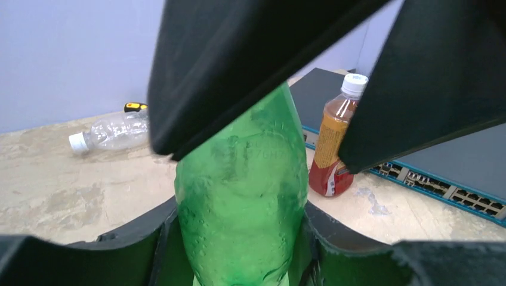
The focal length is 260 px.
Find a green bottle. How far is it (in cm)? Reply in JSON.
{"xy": [241, 182], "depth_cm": 8.1}
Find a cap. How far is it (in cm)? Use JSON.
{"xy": [355, 80], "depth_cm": 30.8}
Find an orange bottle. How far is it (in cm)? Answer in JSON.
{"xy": [331, 179], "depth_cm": 38.1}
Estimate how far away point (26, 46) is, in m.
0.44
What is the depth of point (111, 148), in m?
0.45
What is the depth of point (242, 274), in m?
0.09
